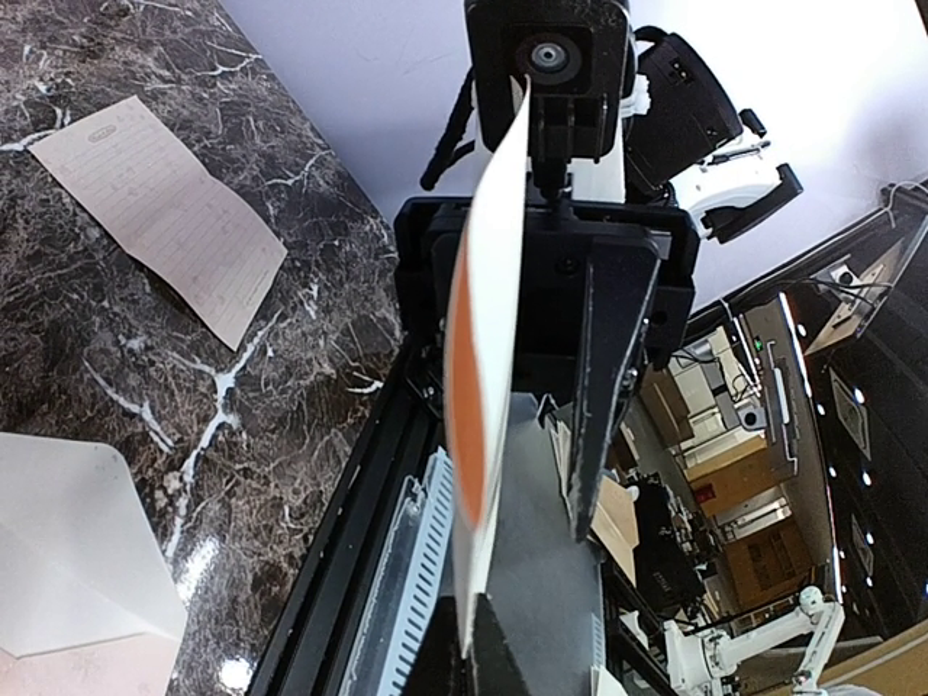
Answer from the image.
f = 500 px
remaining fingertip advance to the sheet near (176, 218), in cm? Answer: around 26.9 centimeters
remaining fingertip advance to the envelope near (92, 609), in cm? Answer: around 3.7 centimeters
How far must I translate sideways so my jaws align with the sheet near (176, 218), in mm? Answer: left: 208 millimeters
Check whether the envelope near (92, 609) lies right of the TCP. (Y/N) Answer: N
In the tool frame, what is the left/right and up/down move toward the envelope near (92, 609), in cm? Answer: left: 16.5 centimeters and down: 8.6 centimeters
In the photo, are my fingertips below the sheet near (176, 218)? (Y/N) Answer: Y
